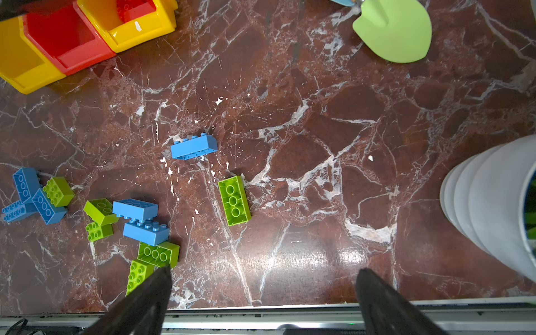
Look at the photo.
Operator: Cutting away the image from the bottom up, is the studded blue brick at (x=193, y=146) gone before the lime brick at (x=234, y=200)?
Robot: No
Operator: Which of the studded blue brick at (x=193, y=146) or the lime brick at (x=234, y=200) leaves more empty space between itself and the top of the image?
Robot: The lime brick
